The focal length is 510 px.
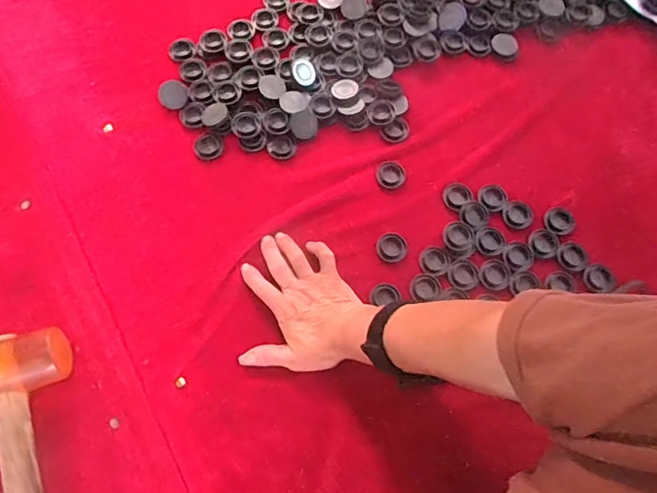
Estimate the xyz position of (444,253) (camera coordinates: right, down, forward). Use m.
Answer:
(0.128, 0.008, 0.564)

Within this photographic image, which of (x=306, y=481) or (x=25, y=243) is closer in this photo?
(x=306, y=481)

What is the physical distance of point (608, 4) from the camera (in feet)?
2.21

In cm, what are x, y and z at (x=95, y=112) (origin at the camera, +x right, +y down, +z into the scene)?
(-27.8, -16.0, 61.7)

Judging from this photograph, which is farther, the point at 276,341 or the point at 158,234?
the point at 158,234

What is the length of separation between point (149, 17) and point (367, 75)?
0.29m

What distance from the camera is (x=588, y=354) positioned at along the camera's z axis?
10.73 inches

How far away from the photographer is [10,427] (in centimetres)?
46.9

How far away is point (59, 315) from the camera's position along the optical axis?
0.54 meters

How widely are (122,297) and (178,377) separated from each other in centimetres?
10.7

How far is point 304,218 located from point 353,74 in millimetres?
193

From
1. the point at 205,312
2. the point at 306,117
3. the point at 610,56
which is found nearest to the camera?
the point at 205,312

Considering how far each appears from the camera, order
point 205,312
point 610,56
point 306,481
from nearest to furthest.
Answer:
point 306,481, point 205,312, point 610,56

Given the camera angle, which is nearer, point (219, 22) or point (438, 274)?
point (438, 274)

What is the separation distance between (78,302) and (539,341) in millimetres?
458

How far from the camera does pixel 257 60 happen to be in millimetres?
635

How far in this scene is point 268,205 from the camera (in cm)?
58.3

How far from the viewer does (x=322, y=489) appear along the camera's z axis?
49.1 cm

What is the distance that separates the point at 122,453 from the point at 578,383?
16.51 inches

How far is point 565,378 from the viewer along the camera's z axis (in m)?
0.29

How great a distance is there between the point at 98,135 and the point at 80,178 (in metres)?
0.06

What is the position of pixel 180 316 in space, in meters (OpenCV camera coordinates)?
(-0.156, 0.073, 0.544)

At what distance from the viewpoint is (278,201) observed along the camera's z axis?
0.58 meters
